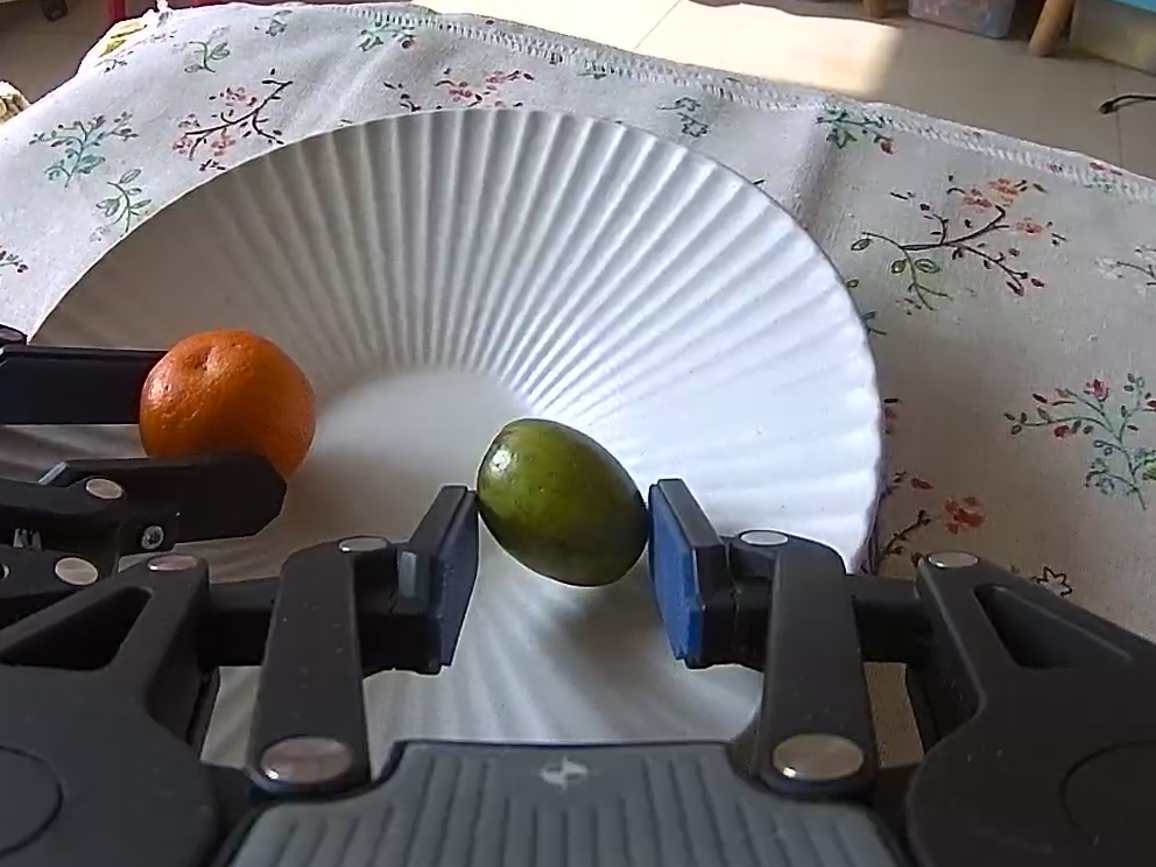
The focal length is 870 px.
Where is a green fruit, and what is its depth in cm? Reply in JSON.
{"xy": [557, 498], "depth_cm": 13.5}
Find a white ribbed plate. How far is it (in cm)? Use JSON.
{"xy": [453, 272], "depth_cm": 23.7}
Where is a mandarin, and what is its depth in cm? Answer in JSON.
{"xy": [220, 393], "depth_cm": 17.3}
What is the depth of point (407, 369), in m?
0.228
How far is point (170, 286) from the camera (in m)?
0.226
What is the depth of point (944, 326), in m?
0.231
